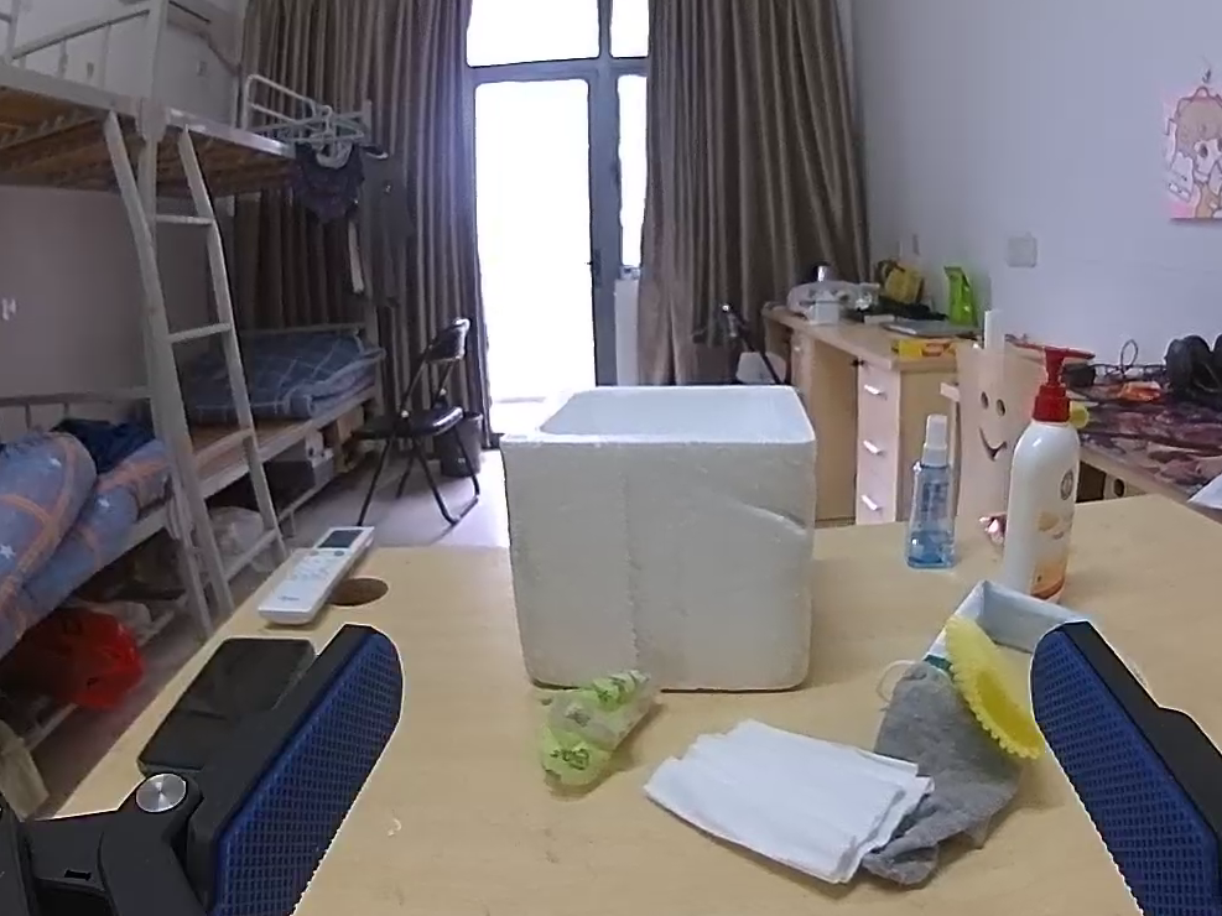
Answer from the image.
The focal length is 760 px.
If claim one is that the white foam box @ (663, 514) is narrower than the white cloth @ (807, 803) and claim two is that the white foam box @ (663, 514) is wider than the white cloth @ (807, 803), which is mistaken, claim two or claim one?
Answer:
claim one
Should a centred tool travel away from or towards the right side of the frame to grab the white remote?
Answer:
away from
